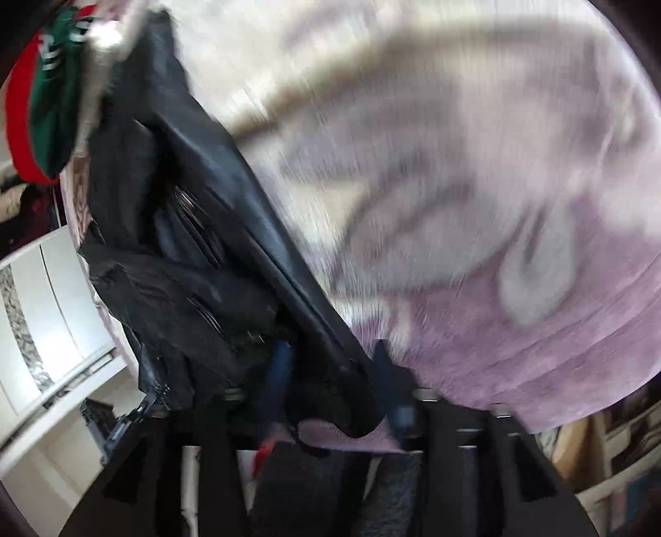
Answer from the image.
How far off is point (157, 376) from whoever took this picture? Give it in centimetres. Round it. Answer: I'd say 16 centimetres.
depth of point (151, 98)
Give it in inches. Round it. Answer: The depth is 3 inches.
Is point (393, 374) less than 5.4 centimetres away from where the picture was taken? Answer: Nope
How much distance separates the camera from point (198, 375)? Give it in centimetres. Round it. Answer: Around 15 centimetres.
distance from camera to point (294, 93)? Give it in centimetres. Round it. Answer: Point (294, 93) sits about 8 centimetres away.
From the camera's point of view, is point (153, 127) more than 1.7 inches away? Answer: Yep
